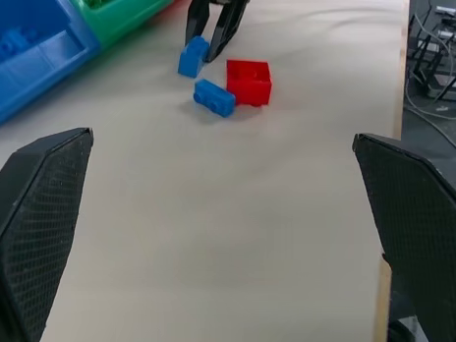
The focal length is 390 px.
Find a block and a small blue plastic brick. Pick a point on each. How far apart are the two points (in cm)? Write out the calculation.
Block: at (250, 84), depth ≈ 26.4 cm
Small blue plastic brick: at (210, 95), depth ≈ 26.6 cm
Gap in the image plane ≈ 2.8 cm
Depth gap = 26.6 - 26.4 = 0.2 cm
Total distance = √(gap in the image plane² + depth gap²) = √(2.8² + 0.2²) = 2.8 cm
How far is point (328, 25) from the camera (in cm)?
39.4
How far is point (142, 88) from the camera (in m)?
0.292
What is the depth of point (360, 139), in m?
0.100
